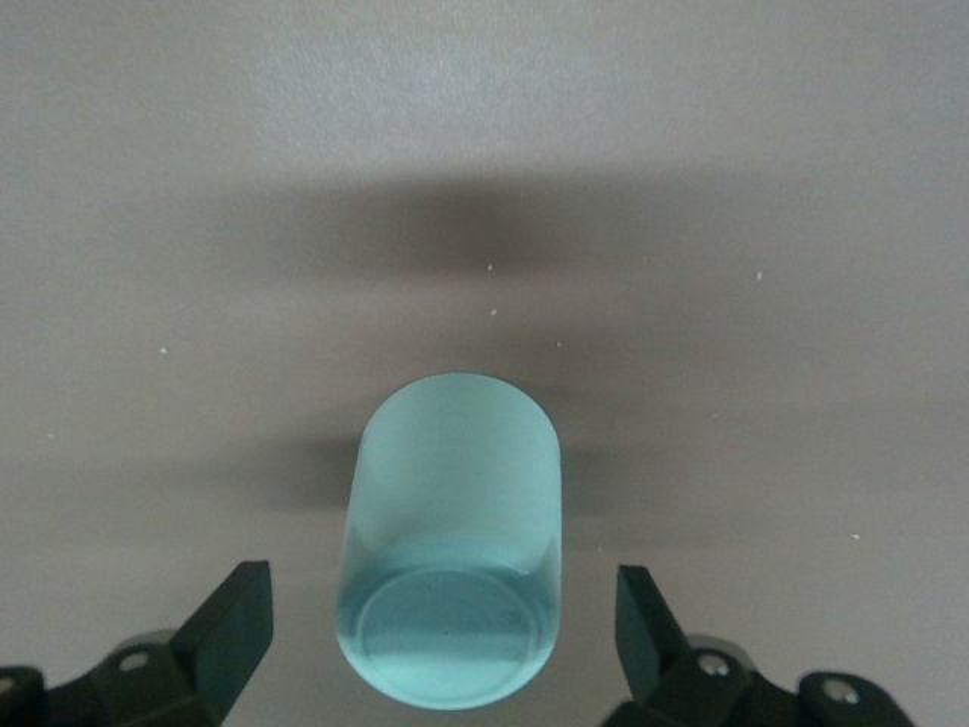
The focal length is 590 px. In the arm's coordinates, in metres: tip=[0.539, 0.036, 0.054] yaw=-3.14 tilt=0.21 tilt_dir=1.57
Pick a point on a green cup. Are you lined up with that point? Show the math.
Green cup: pixel (450, 567)
Going straight down, the gripper lands at: (449, 579)
Error right in the picture ≈ 0.002 m
Error up in the picture ≈ 0.024 m
Picture right, in the arm's axes = (cos(yaw), sin(yaw)) = (cos(-3.14), sin(-3.14)) = (-1.000, -0.002)
Picture up, in the arm's axes = (-sin(yaw), cos(yaw)) = (0.002, -1.000)
Move = error right · picture right + error up · picture up = 0.002 · (-1.000, -0.002) + 0.024 · (0.002, -1.000) = (-0.002, -0.024) m
Goal = tip + move = (0.539, 0.036) + (-0.002, -0.024) = (0.537, 0.012) m
Distance to move = √((-0.002)² + (-0.024)²) = 0.024 m
Lined up (within 0.02 m)? 0.024 ≥ 0.02, so no
